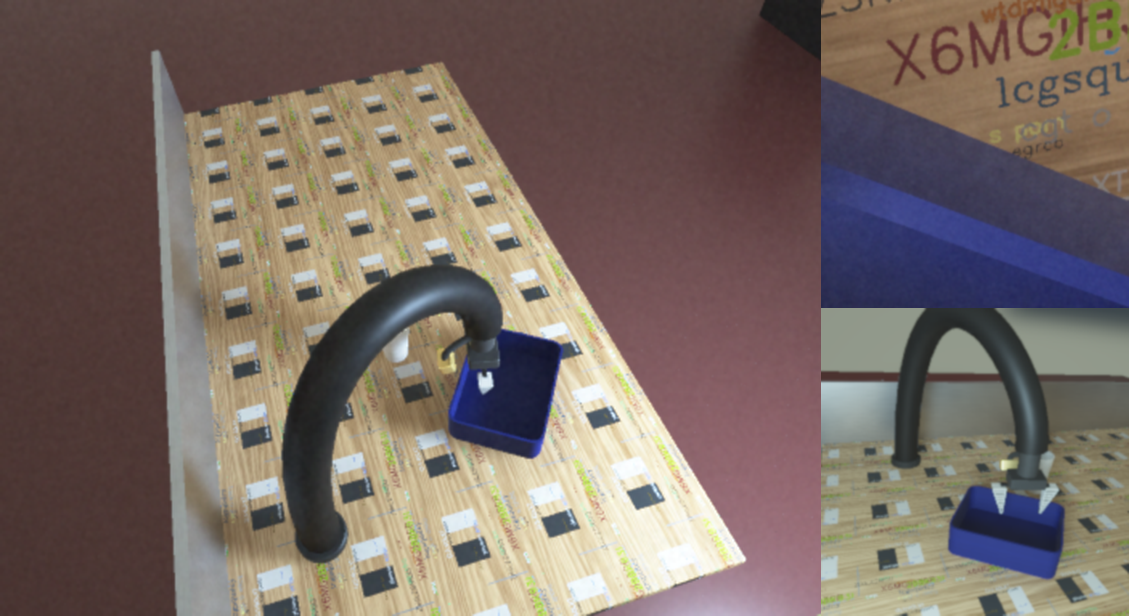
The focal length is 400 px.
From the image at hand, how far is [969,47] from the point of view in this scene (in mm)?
117

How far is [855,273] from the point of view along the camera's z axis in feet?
0.417

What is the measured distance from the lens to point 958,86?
120 millimetres

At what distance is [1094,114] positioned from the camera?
0.135 meters

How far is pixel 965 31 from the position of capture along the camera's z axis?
11.5cm

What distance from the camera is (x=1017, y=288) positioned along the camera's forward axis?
0.481 feet
